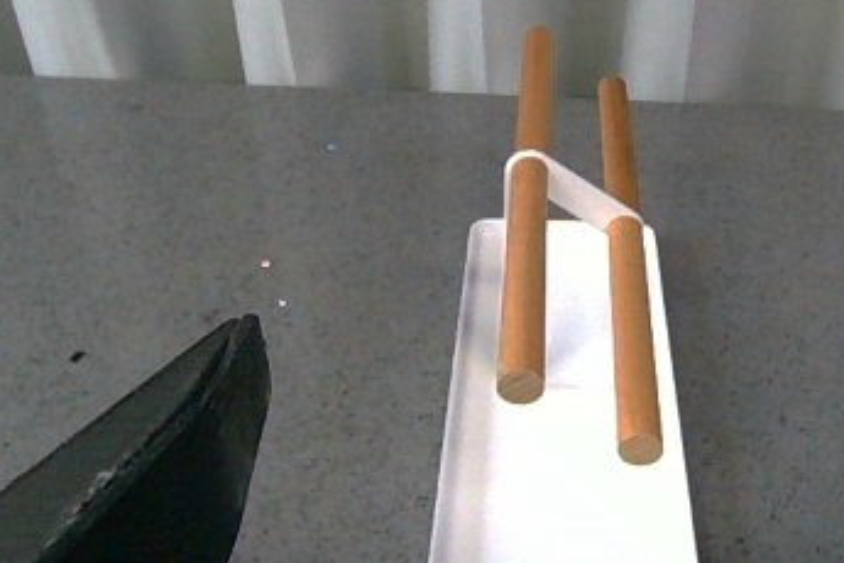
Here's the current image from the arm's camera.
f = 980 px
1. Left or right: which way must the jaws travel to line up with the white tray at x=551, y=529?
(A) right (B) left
(B) left
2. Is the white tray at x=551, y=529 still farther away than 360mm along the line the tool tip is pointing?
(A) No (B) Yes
(A) No
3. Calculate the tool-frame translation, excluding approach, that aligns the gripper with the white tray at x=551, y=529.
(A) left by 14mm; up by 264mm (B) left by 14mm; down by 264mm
(B) left by 14mm; down by 264mm
